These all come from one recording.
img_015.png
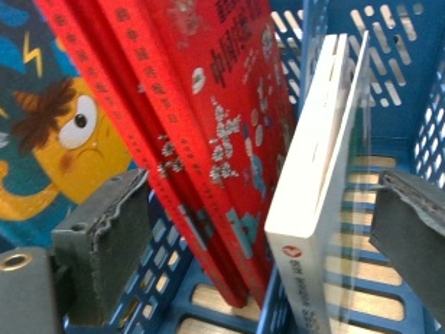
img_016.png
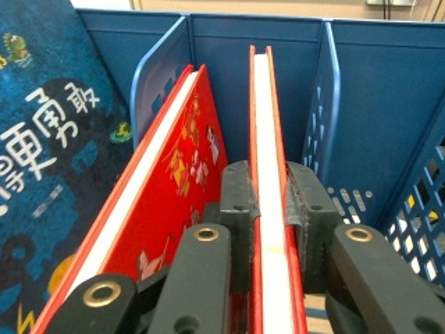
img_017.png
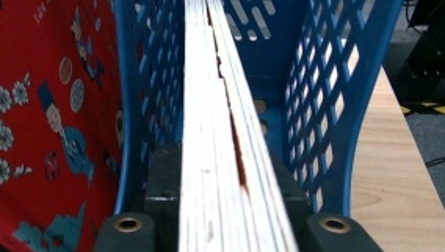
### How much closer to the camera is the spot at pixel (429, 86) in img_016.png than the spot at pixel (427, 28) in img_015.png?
1.7 inches

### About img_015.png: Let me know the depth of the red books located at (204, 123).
4.8 inches

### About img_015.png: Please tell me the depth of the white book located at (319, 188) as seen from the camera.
4.6 inches

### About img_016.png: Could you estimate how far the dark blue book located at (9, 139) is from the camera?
6.0 inches

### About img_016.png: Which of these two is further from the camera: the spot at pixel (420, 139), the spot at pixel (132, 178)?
The spot at pixel (420, 139)

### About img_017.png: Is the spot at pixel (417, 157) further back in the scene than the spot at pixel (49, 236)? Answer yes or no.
Yes

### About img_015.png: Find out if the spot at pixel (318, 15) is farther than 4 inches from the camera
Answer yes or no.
Yes

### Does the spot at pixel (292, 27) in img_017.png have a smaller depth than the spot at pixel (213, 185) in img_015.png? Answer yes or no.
No

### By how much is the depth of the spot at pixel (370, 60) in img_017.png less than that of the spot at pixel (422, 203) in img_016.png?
3.1 inches

